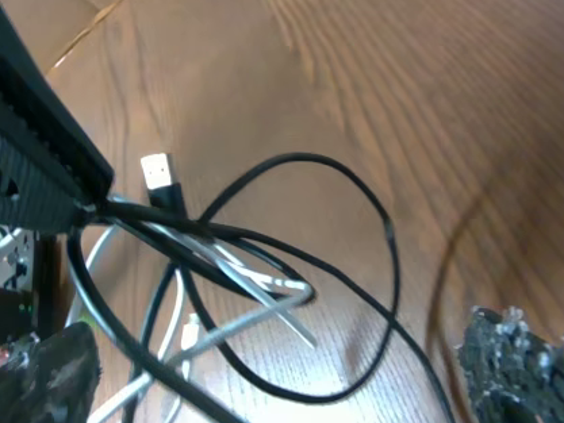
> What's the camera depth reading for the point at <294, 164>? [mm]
The camera is separated from the point at <294, 164> by 388 millimetres.
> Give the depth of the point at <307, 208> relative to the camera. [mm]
The image puts the point at <307, 208> at a depth of 360 millimetres.
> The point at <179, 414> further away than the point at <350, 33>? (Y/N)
N.
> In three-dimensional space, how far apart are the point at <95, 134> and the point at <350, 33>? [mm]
Measured point to point, the point at <95, 134> and the point at <350, 33> are 395 millimetres apart.
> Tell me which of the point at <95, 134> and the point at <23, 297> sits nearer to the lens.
Between the point at <95, 134> and the point at <23, 297>, the one closer to the camera is the point at <23, 297>.
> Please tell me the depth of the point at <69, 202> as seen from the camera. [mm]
Measured from the camera, the point at <69, 202> is 105 millimetres away.
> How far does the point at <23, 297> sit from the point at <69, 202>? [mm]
The point at <23, 297> lies at a distance from the point at <69, 202> of about 452 millimetres.
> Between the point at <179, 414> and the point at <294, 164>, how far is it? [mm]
The distance of the point at <294, 164> from the point at <179, 414> is about 226 millimetres.
